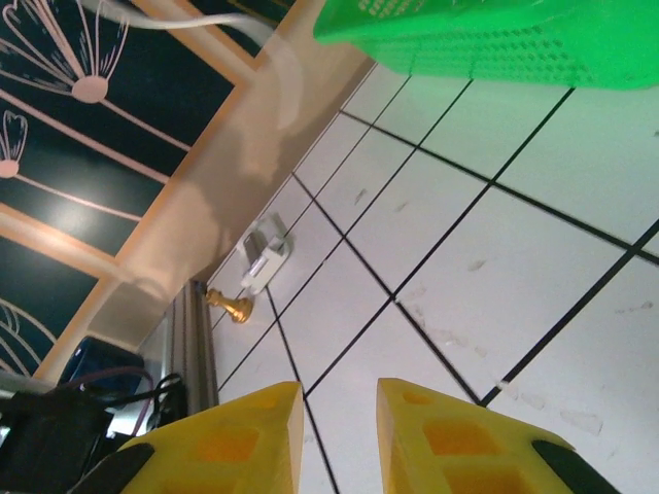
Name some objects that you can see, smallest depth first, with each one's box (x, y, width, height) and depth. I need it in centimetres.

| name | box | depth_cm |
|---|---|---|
| green plastic basket | [314, 0, 345, 89] | 18.5 |
| gold chess piece | [206, 289, 47, 34] | 42.8 |

